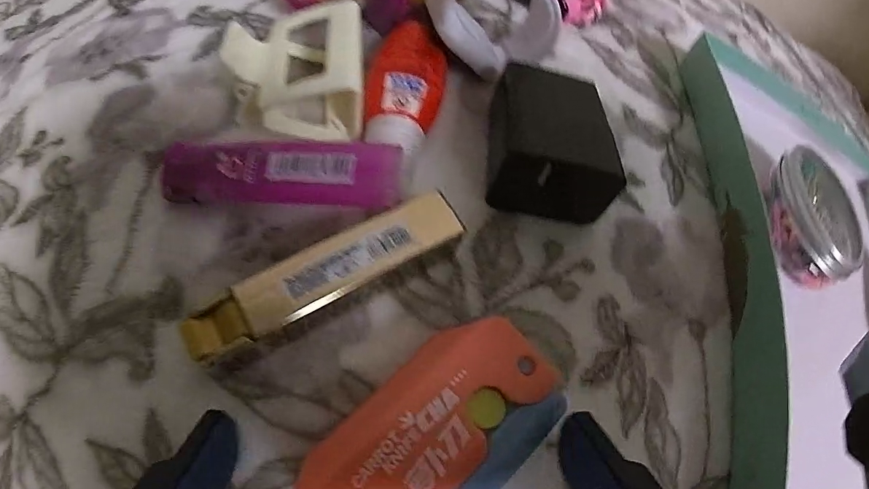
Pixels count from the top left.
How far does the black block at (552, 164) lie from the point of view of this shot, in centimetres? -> 12.6 cm from the camera.
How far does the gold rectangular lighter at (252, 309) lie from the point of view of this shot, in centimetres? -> 10.8 cm from the camera.
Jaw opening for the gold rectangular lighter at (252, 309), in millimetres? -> 16 mm, roughly.
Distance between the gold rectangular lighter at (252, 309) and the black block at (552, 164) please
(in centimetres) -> ~9.6 cm
